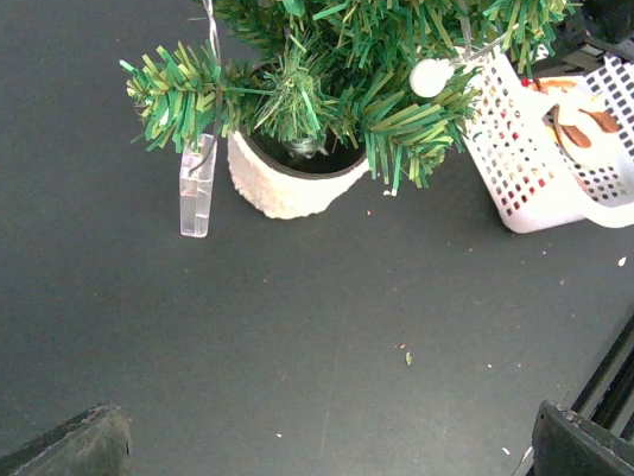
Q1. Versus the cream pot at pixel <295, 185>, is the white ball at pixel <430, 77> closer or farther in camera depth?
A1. Closer

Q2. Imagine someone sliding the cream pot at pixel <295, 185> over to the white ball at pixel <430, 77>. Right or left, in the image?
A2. Right

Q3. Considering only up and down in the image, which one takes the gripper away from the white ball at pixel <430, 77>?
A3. Down

